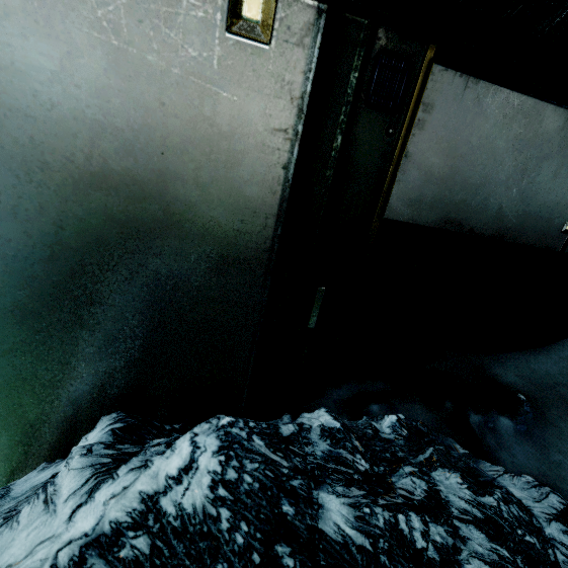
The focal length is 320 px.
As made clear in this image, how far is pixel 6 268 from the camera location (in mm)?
1214

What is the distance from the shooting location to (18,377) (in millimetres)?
1403

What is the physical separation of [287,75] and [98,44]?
0.58 metres

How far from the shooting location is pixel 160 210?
1222mm

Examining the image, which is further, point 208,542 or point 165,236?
point 165,236

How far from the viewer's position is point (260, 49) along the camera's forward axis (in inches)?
42.1

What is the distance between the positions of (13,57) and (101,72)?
0.78 ft

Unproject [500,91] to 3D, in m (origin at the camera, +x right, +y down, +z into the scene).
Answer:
(0.84, -0.75, 1.26)

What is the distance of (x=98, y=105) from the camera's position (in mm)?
1057

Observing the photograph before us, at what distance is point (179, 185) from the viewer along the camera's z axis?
1.20m

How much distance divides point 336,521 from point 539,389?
162 cm

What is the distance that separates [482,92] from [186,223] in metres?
1.25

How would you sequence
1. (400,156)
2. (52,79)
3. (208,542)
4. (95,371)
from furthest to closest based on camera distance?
(95,371) > (400,156) > (52,79) > (208,542)

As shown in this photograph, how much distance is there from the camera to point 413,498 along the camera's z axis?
0.97m

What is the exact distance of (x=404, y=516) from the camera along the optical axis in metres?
0.88

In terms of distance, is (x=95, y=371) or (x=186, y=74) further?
(x=95, y=371)

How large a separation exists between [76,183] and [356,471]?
131 cm

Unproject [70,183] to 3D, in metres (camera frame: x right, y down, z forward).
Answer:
(-0.74, -0.35, 1.14)

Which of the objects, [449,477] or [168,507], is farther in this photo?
[449,477]

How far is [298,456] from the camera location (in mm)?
878

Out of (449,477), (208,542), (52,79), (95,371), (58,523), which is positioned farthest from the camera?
(95,371)

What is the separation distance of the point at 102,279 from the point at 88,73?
70 centimetres

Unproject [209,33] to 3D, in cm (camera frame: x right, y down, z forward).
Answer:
(-24, -79, 103)
